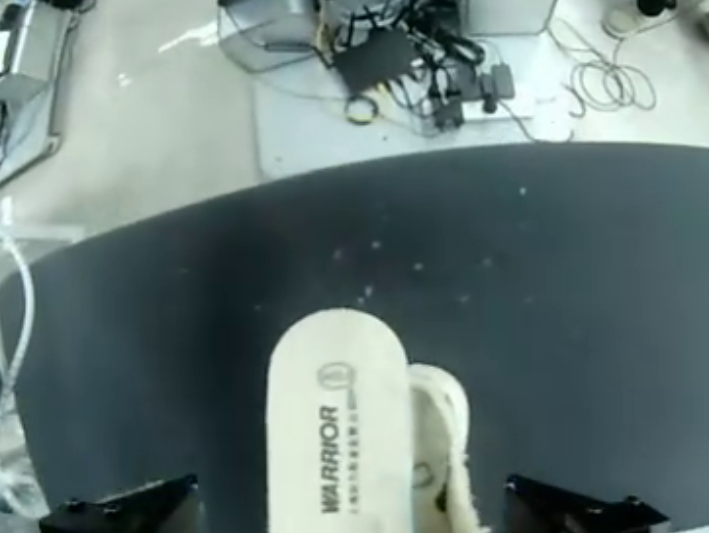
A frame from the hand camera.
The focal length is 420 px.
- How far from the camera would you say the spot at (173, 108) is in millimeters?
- 1230 millimeters.
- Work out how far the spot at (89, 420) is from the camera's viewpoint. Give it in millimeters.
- 400 millimeters.
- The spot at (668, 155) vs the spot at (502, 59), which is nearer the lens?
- The spot at (668, 155).
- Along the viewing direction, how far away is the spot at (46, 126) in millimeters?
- 1308 millimeters.
